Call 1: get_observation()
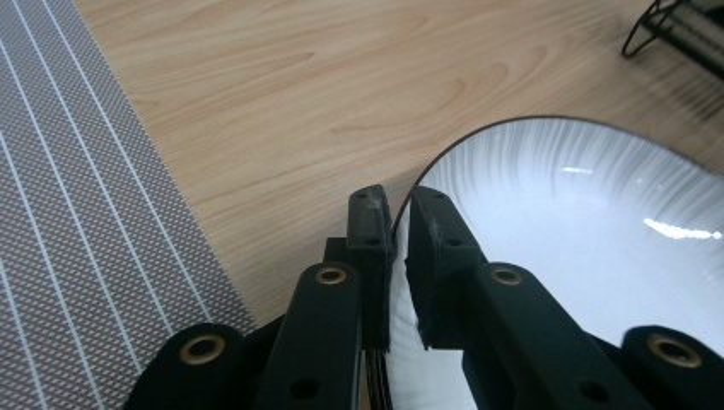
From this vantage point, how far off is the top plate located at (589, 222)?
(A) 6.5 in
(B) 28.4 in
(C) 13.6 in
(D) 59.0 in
(A)
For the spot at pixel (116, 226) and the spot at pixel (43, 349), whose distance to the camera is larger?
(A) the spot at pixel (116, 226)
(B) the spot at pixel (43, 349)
(A)
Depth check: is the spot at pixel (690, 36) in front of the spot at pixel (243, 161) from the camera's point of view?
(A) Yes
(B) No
(B)
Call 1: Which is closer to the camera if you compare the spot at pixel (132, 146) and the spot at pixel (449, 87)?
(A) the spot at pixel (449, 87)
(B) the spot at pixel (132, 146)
(B)
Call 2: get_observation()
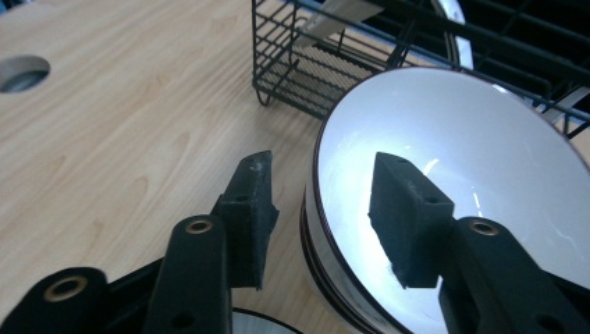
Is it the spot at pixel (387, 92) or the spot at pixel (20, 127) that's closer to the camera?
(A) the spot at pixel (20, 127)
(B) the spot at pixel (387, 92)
(B)
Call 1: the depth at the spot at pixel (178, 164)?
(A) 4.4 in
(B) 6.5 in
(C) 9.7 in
(B)
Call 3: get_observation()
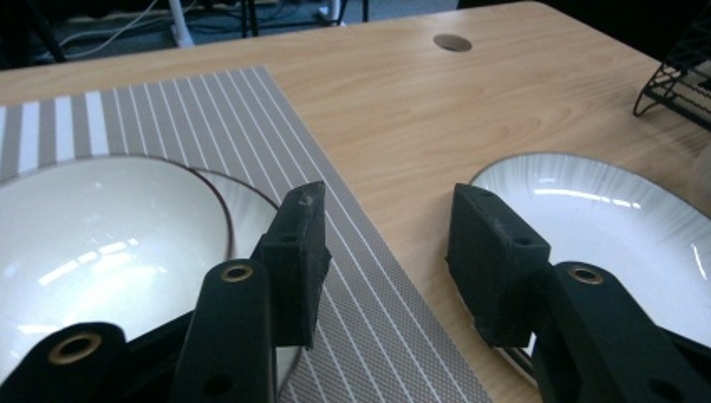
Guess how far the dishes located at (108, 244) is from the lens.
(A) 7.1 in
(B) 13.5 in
(A)
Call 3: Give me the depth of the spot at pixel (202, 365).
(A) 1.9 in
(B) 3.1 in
(A)
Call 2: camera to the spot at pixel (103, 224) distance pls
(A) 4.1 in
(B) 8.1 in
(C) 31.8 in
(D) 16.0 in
(B)
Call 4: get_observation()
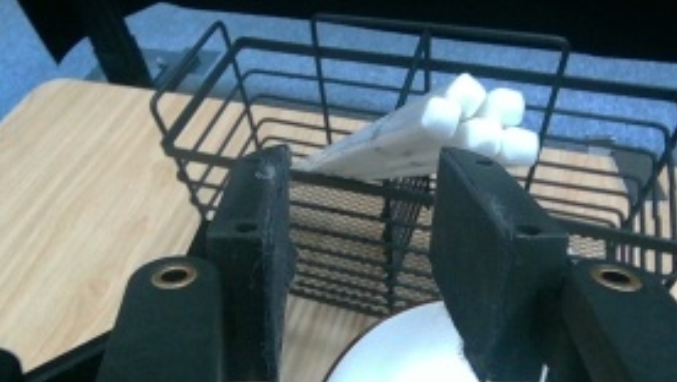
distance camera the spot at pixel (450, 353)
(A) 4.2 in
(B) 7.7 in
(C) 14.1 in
(B)
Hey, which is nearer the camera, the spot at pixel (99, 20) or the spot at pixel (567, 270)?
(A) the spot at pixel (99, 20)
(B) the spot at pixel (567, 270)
(B)
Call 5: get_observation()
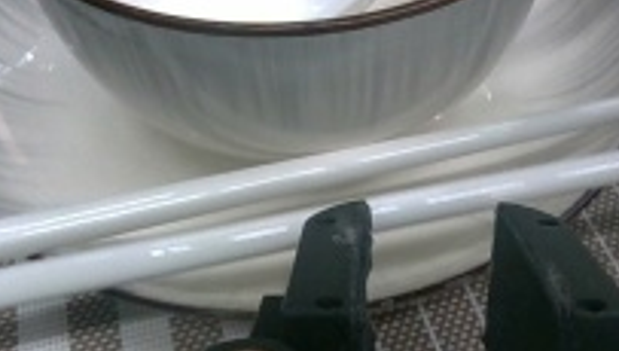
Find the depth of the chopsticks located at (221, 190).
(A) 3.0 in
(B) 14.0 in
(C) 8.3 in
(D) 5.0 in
(D)
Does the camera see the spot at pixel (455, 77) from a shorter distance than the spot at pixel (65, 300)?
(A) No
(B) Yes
(B)
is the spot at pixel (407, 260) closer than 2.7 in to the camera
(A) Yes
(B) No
(B)
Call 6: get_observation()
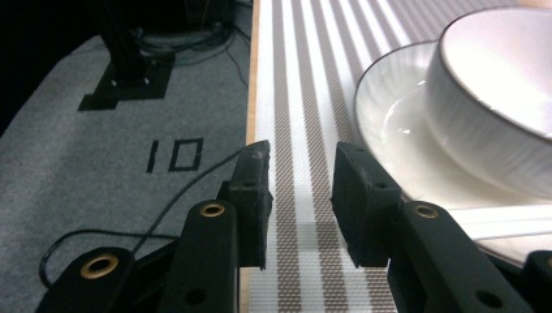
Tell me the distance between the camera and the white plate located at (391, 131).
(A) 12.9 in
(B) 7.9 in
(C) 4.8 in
(B)
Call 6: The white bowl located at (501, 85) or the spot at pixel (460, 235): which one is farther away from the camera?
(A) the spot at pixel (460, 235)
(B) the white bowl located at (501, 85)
(B)
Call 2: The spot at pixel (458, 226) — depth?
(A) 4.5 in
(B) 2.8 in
(B)
